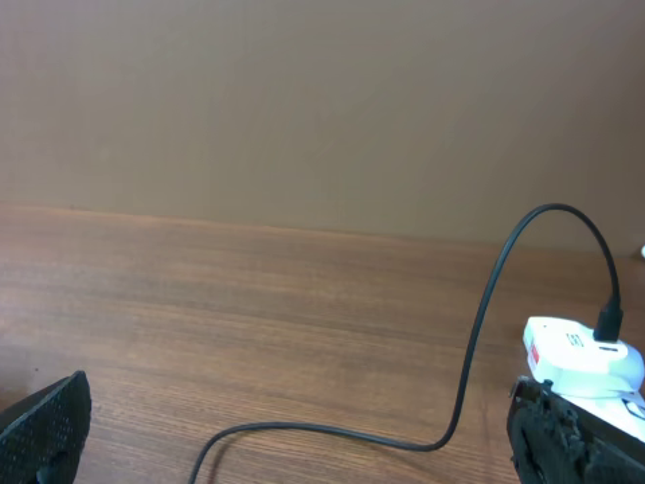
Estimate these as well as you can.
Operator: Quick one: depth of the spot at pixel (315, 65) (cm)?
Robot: 54.8 centimetres
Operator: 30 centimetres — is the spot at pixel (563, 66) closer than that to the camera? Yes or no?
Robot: No
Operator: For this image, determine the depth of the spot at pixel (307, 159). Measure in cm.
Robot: 60.3 centimetres
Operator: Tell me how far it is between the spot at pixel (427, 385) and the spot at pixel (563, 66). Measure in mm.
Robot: 396 millimetres
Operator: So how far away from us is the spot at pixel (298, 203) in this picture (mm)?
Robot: 635 millimetres
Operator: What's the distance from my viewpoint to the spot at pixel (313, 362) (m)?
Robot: 0.383 metres
